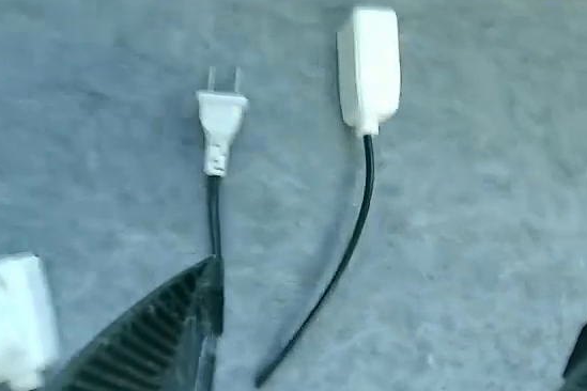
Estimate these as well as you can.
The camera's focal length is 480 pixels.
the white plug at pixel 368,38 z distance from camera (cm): 22
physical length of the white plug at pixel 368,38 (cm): 6
